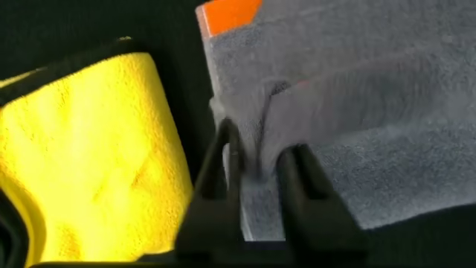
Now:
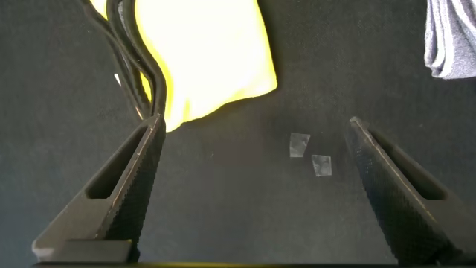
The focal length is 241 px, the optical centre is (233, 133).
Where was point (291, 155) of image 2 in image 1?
out of view
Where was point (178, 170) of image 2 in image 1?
out of view
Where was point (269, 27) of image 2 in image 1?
[196, 152]
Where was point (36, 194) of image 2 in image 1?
out of view
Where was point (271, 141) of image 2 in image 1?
out of view
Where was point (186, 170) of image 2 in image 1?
out of view
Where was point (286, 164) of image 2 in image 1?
out of view
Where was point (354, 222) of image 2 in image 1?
out of view
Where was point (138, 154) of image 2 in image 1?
on the gripper
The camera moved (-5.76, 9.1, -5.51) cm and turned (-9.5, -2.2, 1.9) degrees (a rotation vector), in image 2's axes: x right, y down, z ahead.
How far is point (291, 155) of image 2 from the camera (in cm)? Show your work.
Match in image 1: out of view, so can't triangulate
Depth ≈ 27.5 cm
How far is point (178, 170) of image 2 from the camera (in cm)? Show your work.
Match in image 1: out of view, so can't triangulate
Depth ≈ 29.9 cm
